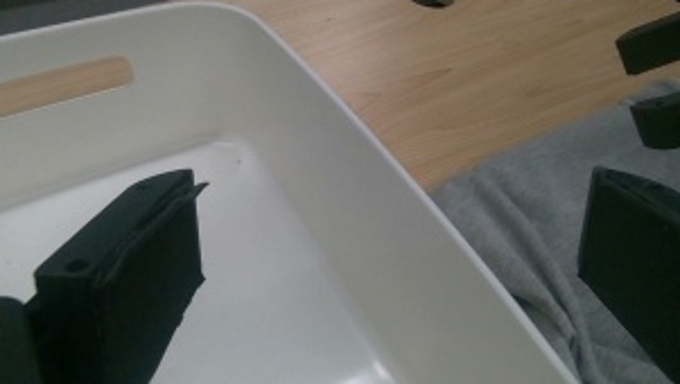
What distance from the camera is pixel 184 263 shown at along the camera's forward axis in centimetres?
9.1

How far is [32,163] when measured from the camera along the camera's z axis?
0.260 metres

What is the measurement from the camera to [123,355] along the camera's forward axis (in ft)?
0.233

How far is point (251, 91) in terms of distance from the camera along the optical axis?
278 mm

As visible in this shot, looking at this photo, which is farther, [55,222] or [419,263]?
[55,222]

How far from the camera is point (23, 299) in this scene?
23.7cm

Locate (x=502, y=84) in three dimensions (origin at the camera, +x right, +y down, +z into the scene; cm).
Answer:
(13.0, -8.6, 38.7)

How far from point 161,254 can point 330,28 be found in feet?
1.205

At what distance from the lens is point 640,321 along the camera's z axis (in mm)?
82

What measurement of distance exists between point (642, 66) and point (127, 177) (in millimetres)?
302

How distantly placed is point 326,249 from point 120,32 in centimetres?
15.4

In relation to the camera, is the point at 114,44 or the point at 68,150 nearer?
the point at 114,44

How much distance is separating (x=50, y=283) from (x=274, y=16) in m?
0.392

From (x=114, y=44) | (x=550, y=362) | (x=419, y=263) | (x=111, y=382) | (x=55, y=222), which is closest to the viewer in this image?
(x=111, y=382)

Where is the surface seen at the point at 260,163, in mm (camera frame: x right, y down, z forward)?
(-50, -18, 308)

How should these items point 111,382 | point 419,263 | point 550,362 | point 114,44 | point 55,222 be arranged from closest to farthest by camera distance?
point 111,382 < point 550,362 < point 419,263 < point 114,44 < point 55,222

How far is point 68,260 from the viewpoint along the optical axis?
0.066 metres

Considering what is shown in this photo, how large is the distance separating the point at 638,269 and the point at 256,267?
20.6 cm

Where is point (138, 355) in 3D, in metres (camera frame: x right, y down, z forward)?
(-0.031, 0.025, 0.076)

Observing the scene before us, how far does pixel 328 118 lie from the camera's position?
0.220 metres

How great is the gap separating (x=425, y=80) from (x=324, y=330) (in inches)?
8.68

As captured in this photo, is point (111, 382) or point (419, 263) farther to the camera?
point (419, 263)

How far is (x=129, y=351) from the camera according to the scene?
7.3 centimetres
